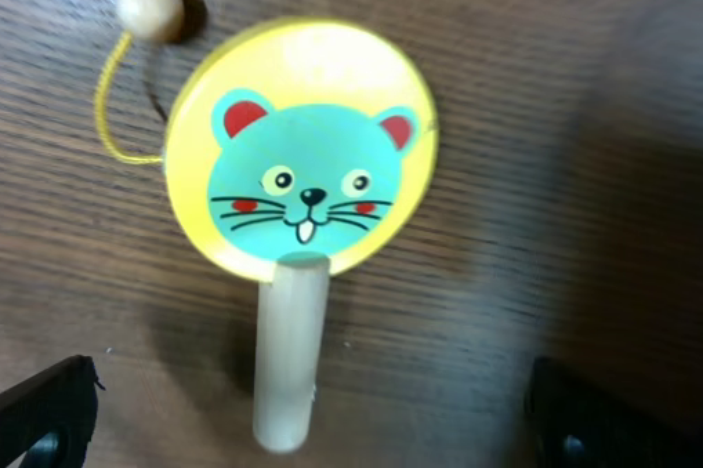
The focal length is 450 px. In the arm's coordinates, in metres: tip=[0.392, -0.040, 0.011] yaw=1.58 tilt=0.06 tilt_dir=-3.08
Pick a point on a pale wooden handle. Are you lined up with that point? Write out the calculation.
Pale wooden handle: pixel (293, 296)
Going straight down, the gripper lands at: (311, 358)
Gap right in the picture ~ -0.004 m
Gap up in the picture ~ 0.018 m
Picture right, in the arm's axes = (cos(yaw), sin(yaw)) = (cos(1.58), sin(1.58)) = (-0.009, 1.000)
Picture up, in the arm's axes = (-sin(yaw), cos(yaw)) = (-1.000, -0.009)
Move = gap right * picture right + gap up * picture up = -0.004 * (-0.009, 1.000) + 0.018 * (-1.000, -0.009) = (-0.018, -0.004) m
Goal = tip + move = (0.392, -0.040) + (-0.018, -0.004) = (0.374, -0.044) m
Length of the move = sqrt((-0.018)**2 + (-0.004)**2) = 0.018 m
Lined up (within 0.02 m)? 0.018 < 0.02, so yes
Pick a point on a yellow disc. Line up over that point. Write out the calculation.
Yellow disc: pixel (300, 148)
Going straight down, the gripper lands at: (311, 358)
Gap right in the picture ~ -0.003 m
Gap up in the picture ~ 0.050 m
Picture right, in the arm's axes = (cos(yaw), sin(yaw)) = (cos(1.58), sin(1.58)) = (-0.009, 1.000)
Picture up, in the arm's axes = (-sin(yaw), cos(yaw)) = (-1.000, -0.009)
Move = gap right * picture right + gap up * picture up = -0.003 * (-0.009, 1.000) + 0.050 * (-1.000, -0.009) = (-0.050, -0.003) m
Goal = tip + move = (0.392, -0.040) + (-0.050, -0.003) = (0.342, -0.043) m
Length of the move = sqrt((-0.050)**2 + (-0.003)**2) = 0.050 m
Lined up before moving (within 0.02 m)? 0.050 >= 0.02, so no
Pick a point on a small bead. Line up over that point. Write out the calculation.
Small bead: pixel (149, 3)
Going straight down, the gripper lands at: (311, 358)
Gap right in the picture ~ -0.029 m
Gap up in the picture ~ 0.073 m
Picture right, in the arm's axes = (cos(yaw), sin(yaw)) = (cos(1.58), sin(1.58)) = (-0.009, 1.000)
Picture up, in the arm's axes = (-sin(yaw), cos(yaw)) = (-1.000, -0.009)
Move = gap right * picture right + gap up * picture up = -0.029 * (-0.009, 1.000) + 0.073 * (-1.000, -0.009) = (-0.073, -0.030) m
Goal = tip + move = (0.392, -0.040) + (-0.073, -0.030) = (0.319, -0.070) m
Length of the move = sqrt((-0.073)**2 + (-0.030)**2) = 0.079 m
Lined up before moving (within 0.02 m)? 0.079 >= 0.02, so no
